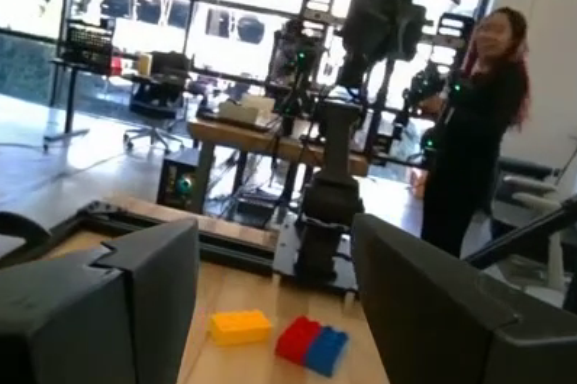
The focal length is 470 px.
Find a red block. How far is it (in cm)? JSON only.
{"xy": [293, 344], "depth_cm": 50.4}
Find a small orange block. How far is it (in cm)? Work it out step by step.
Pixel: (238, 326)
Edge pixels: (210, 330), (269, 324)
Apparent size = √((269 - 210)² + (330 - 324)²) = 59 px
Real size ≈ 6.7 cm
Depth = focal length · real size / apparent size = 470 · 6.7 / 59 = 53.4 cm
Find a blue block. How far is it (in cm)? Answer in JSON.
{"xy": [322, 354], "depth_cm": 49.2}
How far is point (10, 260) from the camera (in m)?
0.563
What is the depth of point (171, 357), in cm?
8.0
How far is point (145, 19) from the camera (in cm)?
449.0
